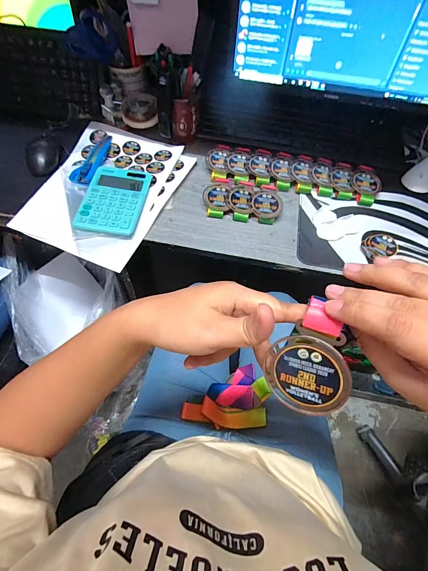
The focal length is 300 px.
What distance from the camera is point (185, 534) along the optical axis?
9.36 inches

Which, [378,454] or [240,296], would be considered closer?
[240,296]

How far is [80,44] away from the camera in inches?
22.92

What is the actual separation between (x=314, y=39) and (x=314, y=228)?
354mm

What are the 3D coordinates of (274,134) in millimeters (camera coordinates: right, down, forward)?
(130, -323, 648)

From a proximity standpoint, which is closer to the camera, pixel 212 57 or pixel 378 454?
pixel 212 57

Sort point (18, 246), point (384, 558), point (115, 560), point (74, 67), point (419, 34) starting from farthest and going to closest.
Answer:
point (384, 558) > point (18, 246) > point (74, 67) > point (419, 34) > point (115, 560)

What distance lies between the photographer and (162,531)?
23.2 centimetres

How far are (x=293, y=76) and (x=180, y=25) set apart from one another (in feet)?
0.77

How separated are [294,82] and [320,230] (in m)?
0.32

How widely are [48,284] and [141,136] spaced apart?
0.42 meters

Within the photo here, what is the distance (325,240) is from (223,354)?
1.177 ft

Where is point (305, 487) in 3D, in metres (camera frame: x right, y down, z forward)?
(0.121, 0.265, 0.395)

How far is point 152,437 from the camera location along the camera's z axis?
42.9 centimetres

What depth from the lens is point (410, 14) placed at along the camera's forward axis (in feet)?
1.68

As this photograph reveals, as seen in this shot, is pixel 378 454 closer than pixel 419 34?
No

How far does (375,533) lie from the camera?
865 mm

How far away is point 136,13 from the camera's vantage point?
559 mm

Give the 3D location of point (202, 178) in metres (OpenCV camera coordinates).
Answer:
(-0.024, -0.214, 0.604)

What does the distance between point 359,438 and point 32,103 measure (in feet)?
4.18

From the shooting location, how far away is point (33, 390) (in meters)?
0.27

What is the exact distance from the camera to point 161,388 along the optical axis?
0.52 metres

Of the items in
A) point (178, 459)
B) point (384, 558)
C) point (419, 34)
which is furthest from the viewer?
point (384, 558)
